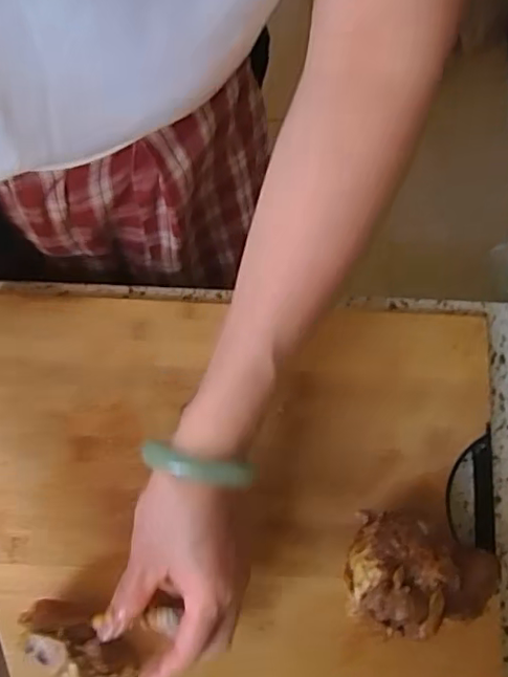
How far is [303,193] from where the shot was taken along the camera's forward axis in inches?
12.62

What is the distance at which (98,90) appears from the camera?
0.29 meters

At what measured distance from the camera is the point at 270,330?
1.029ft

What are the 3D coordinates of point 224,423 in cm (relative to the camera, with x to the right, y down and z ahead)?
(-1.6, 4.7, 31.1)

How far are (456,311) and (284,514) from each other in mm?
221

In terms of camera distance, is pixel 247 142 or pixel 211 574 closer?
pixel 211 574

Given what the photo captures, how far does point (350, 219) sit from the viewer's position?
12.18 inches

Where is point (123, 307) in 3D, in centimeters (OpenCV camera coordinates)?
(-10.3, -2.2, 46.2)

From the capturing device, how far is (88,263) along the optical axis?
0.52 metres

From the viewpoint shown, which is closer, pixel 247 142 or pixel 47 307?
pixel 47 307

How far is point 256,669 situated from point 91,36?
385 mm

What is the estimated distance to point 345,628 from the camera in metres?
0.39

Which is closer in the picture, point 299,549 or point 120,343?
point 299,549

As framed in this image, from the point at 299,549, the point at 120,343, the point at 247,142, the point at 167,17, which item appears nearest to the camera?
the point at 167,17

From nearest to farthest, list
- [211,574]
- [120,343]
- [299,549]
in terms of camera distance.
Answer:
[211,574] → [299,549] → [120,343]

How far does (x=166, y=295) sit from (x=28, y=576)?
24.0 cm

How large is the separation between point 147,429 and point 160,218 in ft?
0.54

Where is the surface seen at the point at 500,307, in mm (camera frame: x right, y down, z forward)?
(201, -22, 511)

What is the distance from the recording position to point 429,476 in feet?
1.42

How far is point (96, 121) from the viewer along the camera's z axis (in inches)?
12.29

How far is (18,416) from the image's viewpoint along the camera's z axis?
1.400 feet

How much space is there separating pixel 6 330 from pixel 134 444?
0.442ft

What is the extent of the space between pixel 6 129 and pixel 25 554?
0.896ft
